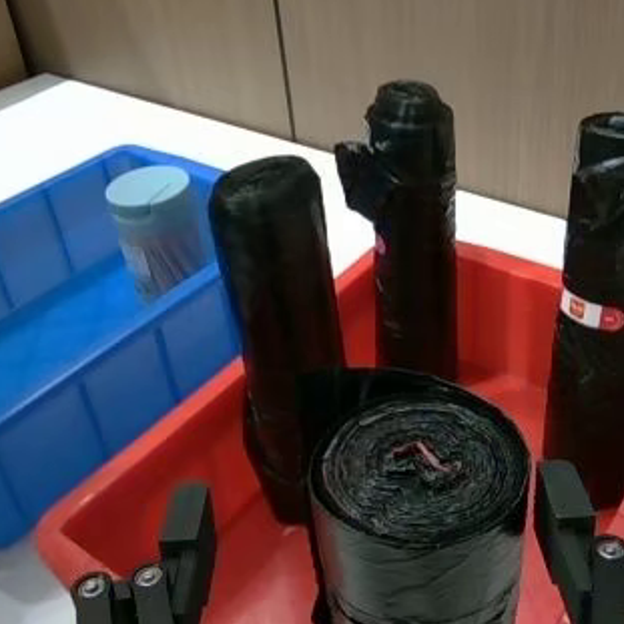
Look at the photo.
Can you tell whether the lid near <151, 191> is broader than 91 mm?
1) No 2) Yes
1) No
